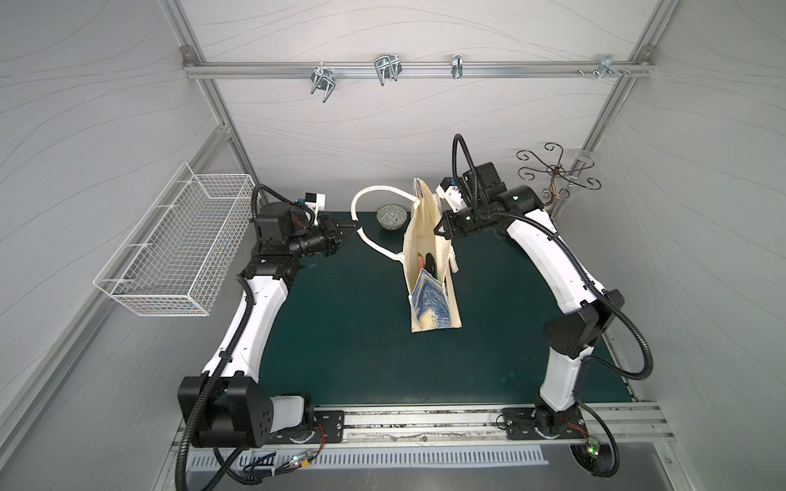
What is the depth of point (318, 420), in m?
0.756
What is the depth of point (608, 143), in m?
0.965
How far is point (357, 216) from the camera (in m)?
0.736
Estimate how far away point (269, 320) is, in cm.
50.2
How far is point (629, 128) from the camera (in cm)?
87.7
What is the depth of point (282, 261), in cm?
56.0
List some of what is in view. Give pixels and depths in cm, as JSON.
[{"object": "copper jewelry stand black base", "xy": [558, 170], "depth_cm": 91.2}, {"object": "aluminium base rail", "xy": [620, 422], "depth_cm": 77.2}]
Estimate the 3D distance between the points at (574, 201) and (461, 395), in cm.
74.3
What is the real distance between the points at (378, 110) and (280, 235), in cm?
56.6
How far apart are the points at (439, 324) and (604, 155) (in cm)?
75.3
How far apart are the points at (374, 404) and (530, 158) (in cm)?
85.6
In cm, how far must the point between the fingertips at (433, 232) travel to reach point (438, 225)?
3.6
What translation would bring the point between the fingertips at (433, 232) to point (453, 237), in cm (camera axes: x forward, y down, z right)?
-10.6, 1.4, 3.4
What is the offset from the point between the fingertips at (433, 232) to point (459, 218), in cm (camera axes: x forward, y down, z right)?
-11.0, -2.8, 4.7
